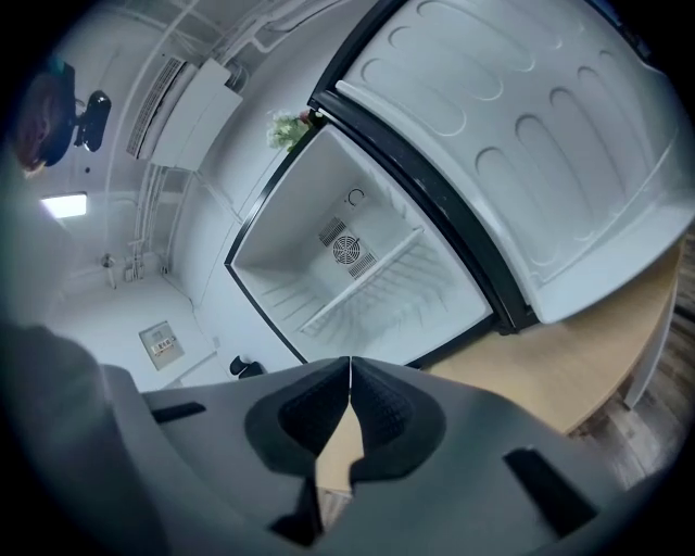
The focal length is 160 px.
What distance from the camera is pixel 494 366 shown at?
0.185 meters

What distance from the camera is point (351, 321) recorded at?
54.2 cm

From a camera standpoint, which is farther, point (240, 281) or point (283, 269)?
point (283, 269)

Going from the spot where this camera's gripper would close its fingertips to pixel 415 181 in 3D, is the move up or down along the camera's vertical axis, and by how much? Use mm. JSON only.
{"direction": "up", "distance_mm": 162}

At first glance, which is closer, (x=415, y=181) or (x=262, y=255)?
(x=415, y=181)

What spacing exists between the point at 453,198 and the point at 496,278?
0.112 m

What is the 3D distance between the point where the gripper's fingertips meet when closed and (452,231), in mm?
181

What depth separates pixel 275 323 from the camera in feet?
1.175

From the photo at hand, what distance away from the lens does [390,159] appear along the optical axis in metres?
0.164

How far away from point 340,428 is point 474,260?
1.399ft

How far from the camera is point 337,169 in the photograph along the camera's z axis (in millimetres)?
324

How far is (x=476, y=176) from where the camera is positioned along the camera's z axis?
12.9 centimetres

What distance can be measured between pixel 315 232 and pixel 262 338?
1631mm

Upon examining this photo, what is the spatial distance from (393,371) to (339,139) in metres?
0.317

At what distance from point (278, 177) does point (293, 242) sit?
0.242m

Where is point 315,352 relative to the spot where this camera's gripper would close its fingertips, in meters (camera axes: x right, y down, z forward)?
(-0.083, 0.132, 0.277)

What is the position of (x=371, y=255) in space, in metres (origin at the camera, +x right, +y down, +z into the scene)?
(0.059, -0.065, 0.462)

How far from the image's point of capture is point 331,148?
25.2 cm

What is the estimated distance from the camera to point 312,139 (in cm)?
22.6

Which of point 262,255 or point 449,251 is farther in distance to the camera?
point 262,255

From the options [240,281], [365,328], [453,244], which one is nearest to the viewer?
[453,244]

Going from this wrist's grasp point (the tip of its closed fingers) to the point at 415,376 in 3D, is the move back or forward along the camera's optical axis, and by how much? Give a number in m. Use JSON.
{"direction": "back", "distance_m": 0.030}

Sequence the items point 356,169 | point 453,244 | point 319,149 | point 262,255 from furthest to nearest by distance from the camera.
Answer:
point 262,255 > point 356,169 > point 319,149 > point 453,244

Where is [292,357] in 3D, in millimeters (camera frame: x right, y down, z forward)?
(-607, 825, 1545)

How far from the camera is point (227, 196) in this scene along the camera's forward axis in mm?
1347

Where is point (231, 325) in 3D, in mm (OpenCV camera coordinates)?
(-1503, 591, 1752)

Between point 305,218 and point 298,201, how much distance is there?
0.083 m
